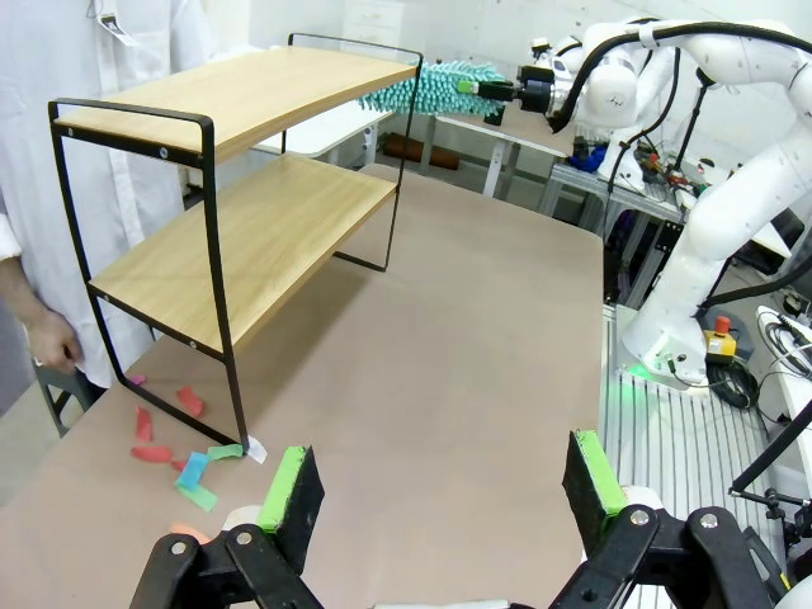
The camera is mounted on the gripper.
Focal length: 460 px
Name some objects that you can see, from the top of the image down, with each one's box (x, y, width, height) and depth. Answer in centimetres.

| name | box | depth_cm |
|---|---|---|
| wooden two-tier shelf | [49, 34, 373, 415] | 32.3 |
| brown cylindrical roll | [383, 133, 78, 37] | 324.9 |
| red paper scrap | [176, 386, 28, 31] | 51.1 |
| red paper scrap | [136, 406, 16, 37] | 46.6 |
| white paper scrap | [247, 435, 21, 29] | 48.4 |
| green paper scrap | [207, 444, 37, 17] | 47.0 |
| red paper scrap | [131, 447, 42, 16] | 44.6 |
| blue paper scrap | [176, 452, 35, 39] | 45.1 |
| green paper scrap | [176, 485, 42, 28] | 42.5 |

